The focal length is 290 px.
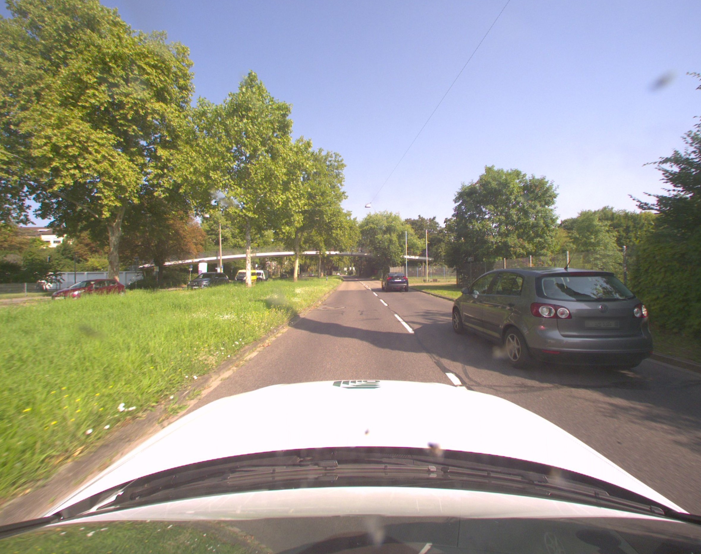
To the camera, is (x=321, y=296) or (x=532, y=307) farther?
(x=321, y=296)

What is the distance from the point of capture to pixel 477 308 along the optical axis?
5.78 m

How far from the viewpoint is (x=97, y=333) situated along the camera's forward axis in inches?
194

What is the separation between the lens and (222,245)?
211 feet

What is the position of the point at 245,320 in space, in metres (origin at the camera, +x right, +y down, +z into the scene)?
(-2.54, 1.03, 7.03)

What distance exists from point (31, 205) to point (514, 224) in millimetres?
35237

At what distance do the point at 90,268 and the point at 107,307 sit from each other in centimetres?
5437

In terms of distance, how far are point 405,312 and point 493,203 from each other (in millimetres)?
12391

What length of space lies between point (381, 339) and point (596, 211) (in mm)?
44840

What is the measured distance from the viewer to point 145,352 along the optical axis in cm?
395

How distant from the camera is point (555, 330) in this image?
3611mm

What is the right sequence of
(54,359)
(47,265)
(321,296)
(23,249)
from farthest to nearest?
(23,249) > (47,265) > (321,296) > (54,359)

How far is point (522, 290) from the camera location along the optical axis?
472cm

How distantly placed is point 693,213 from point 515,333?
4138 mm

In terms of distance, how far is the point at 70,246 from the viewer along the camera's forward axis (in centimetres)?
6378

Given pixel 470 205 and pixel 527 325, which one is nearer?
pixel 527 325

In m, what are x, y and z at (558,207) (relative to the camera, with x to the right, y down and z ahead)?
(12.60, -4.15, 17.27)

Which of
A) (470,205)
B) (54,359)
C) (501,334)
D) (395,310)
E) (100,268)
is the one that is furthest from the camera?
(100,268)

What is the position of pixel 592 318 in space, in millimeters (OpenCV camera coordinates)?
(2917, 488, 3463)

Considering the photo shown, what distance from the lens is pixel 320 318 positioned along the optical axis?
985 cm

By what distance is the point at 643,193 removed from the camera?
543cm

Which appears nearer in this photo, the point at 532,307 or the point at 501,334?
the point at 532,307

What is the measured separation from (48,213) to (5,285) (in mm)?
8685
